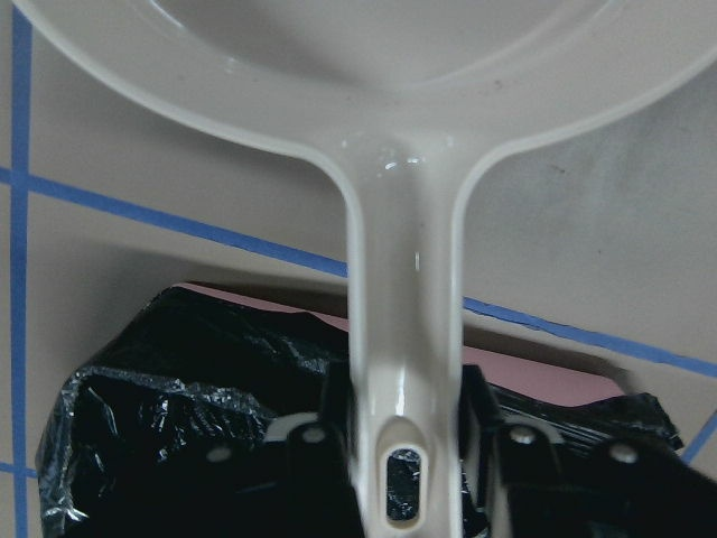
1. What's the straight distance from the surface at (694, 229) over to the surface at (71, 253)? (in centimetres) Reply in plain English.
About 36.7 cm, straight-line.
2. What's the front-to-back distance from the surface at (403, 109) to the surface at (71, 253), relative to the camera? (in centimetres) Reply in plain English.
About 14.2 cm.
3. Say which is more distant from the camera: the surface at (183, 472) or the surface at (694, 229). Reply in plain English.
The surface at (694, 229), I'd say.
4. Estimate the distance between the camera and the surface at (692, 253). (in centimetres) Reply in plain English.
Depth: 30.8 cm.
